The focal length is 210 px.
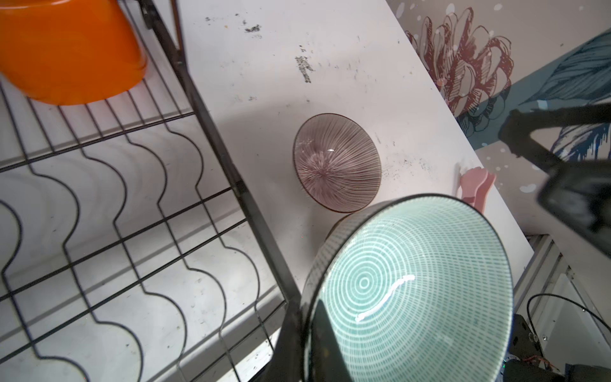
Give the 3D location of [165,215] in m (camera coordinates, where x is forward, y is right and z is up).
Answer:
(0.210, -0.136, -0.027)

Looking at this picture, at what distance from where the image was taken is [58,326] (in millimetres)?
170

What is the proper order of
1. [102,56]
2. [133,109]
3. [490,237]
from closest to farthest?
[490,237] < [102,56] < [133,109]

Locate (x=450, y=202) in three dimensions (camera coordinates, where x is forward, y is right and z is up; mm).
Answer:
(100, 68, -7)

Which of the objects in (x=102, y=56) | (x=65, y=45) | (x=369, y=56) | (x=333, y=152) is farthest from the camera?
(x=369, y=56)

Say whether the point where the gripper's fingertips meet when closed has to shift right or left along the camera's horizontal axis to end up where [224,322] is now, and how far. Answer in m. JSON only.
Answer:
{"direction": "left", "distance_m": 0.078}

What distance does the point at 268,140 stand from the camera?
287mm

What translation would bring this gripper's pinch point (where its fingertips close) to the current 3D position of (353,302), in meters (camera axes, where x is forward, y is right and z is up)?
(0.034, 0.030, -0.014)

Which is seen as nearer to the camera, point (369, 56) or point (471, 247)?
point (471, 247)

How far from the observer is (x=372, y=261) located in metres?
0.130

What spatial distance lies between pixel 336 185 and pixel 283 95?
0.476 ft

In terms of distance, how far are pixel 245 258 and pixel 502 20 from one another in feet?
1.899

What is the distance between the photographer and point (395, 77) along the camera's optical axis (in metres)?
0.417

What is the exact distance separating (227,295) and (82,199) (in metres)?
0.153

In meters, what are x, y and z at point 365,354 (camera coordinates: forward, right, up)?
(0.122, 0.035, -0.090)

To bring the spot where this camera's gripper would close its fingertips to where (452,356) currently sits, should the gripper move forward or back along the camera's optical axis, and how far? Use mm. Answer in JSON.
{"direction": "forward", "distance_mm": 24}

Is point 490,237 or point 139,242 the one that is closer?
point 490,237

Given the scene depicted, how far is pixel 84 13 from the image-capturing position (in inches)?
6.50

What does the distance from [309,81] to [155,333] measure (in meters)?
0.343

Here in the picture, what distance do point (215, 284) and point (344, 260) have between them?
0.155 metres

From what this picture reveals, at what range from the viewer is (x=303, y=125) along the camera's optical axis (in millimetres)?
240

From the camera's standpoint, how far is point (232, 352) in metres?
0.209

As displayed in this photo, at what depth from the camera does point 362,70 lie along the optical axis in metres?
0.389

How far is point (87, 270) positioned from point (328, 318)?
0.221m

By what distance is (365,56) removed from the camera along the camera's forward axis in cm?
40.1

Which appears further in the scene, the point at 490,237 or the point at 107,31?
the point at 107,31

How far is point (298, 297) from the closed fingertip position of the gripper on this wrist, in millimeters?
144
